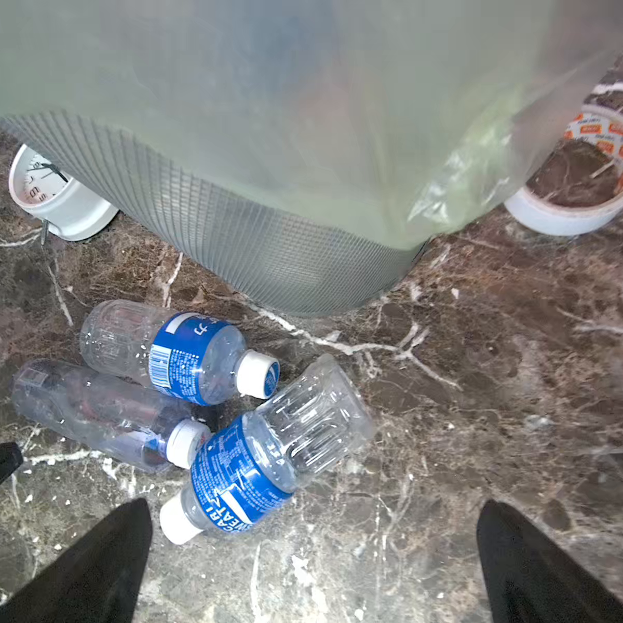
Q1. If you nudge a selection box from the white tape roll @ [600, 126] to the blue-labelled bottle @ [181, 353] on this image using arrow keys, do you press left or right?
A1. left

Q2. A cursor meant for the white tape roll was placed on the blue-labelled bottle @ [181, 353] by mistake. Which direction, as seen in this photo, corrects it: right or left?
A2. right

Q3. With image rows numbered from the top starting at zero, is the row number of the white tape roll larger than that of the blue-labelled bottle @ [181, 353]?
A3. no

